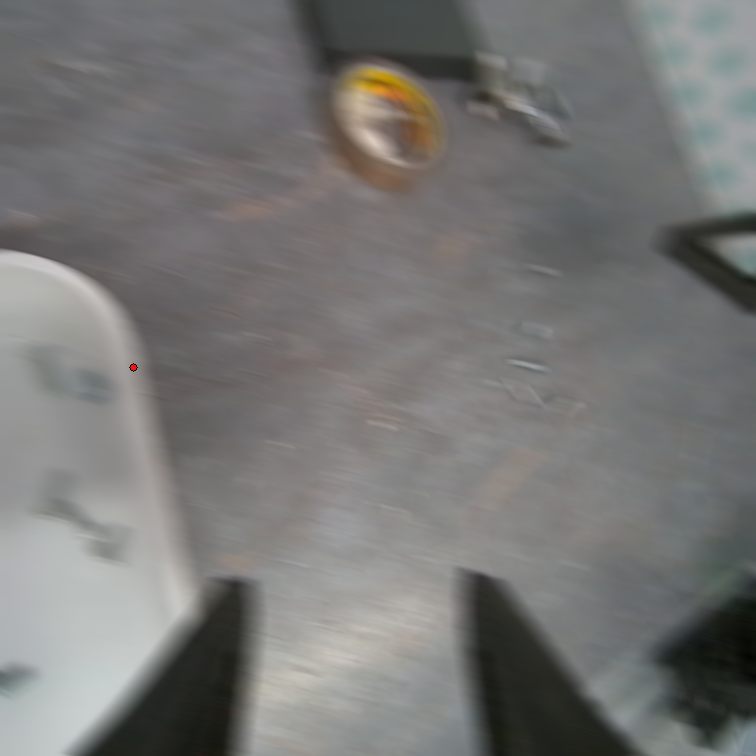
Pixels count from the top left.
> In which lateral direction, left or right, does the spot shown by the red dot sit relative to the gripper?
Compared with the jaws, the spot shown by the red dot is off to the left.
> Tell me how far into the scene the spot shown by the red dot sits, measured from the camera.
The depth of the spot shown by the red dot is 17.9 centimeters.
